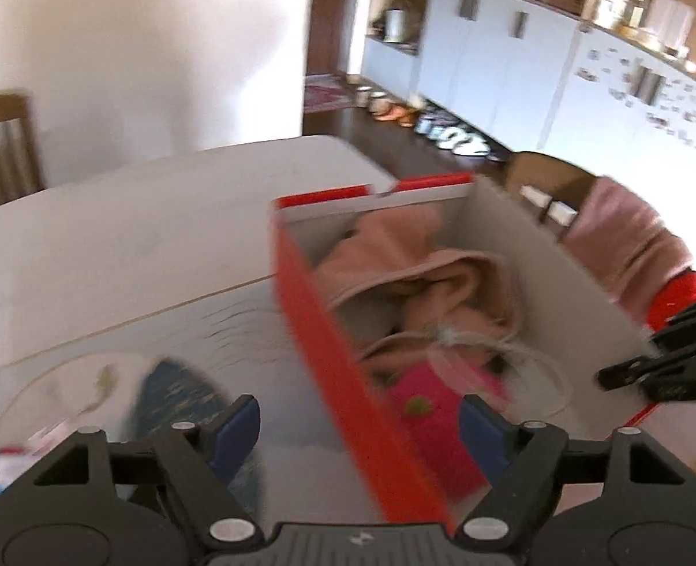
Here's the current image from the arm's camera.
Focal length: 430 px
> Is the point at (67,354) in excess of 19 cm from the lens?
yep
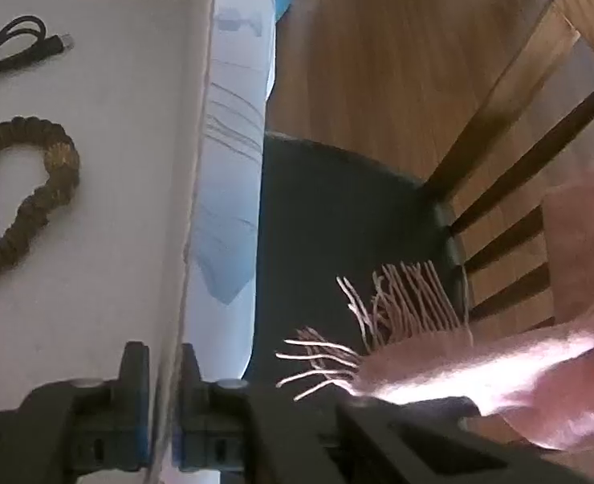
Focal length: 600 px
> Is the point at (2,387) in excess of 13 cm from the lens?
yep
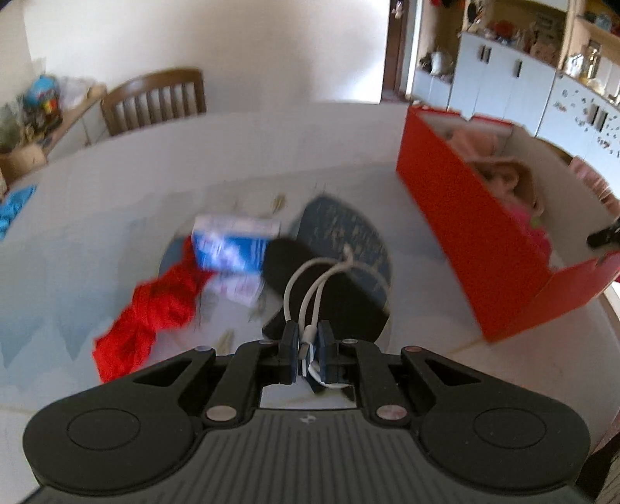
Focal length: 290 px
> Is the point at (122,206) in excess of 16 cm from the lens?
yep
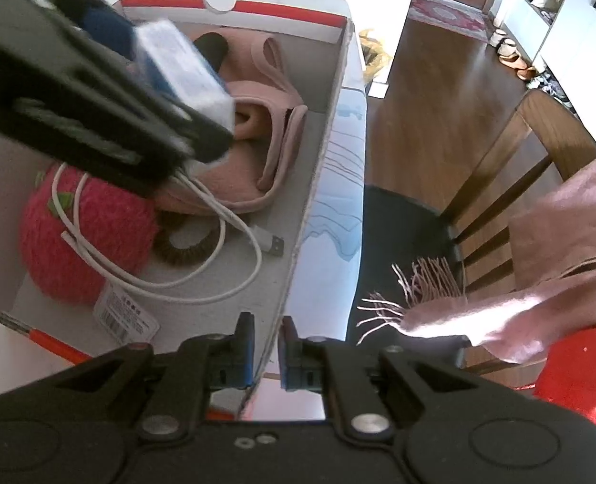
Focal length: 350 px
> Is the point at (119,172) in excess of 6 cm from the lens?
yep
